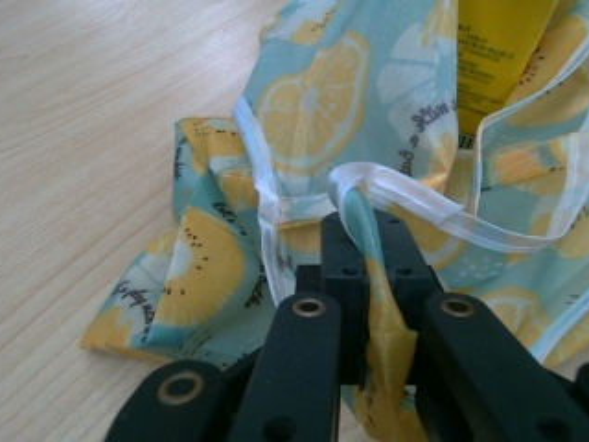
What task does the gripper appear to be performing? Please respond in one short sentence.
The gripper appears to be grasping part of a fruit-patterned bag, possibly to open or lift it.
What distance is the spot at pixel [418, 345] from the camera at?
0.075 m
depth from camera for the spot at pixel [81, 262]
0.184 m
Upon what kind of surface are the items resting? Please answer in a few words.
A light wood-grain surface
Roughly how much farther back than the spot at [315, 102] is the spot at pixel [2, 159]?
0.067 m
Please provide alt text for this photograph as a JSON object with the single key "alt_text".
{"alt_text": "A black robotic gripper pinches the white-trimmed edge of a blue and yellow citrus-patterned bag."}
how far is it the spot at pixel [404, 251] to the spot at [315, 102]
0.085 m
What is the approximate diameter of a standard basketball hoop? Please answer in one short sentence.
A standard basketball hoop has an inner diameter of about 46 centimetres (18 inches).
